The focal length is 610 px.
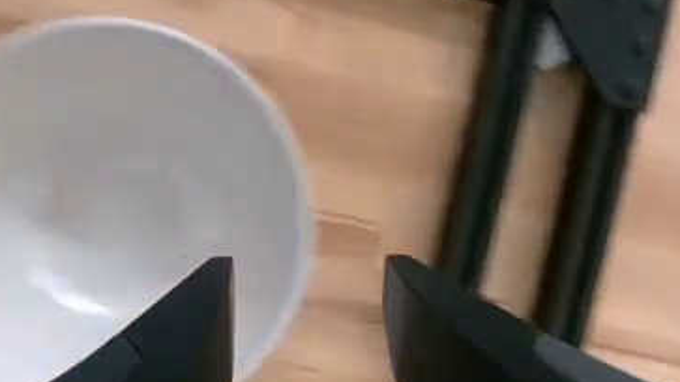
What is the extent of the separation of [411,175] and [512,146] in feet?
0.161

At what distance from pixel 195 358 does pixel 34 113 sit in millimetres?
213

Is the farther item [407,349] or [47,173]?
[47,173]

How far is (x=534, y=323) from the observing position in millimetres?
316

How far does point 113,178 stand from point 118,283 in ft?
0.169

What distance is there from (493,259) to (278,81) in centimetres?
13.6

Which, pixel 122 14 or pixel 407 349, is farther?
pixel 122 14

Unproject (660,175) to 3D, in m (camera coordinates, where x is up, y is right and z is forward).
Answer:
(0.008, 0.159, 0.327)

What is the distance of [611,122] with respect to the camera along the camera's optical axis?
306mm

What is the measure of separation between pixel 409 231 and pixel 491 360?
24.2 cm

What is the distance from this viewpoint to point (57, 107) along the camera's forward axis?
247 millimetres

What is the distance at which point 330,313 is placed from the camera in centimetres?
30.7

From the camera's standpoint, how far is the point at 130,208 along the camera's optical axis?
28.7cm

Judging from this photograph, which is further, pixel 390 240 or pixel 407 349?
pixel 390 240

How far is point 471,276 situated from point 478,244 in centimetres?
1.6

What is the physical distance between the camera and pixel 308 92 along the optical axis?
0.301 meters

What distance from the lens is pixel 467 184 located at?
1.000 feet

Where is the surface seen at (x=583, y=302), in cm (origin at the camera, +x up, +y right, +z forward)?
(-5.4, 11.6, 31.2)

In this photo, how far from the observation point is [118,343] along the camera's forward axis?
6.9 cm

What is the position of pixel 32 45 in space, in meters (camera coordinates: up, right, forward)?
(0.054, -0.114, 0.212)

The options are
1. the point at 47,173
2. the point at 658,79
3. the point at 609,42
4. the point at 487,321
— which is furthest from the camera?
the point at 658,79

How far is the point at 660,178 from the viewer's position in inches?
12.89

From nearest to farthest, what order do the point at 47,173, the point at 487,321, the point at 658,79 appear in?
1. the point at 487,321
2. the point at 47,173
3. the point at 658,79
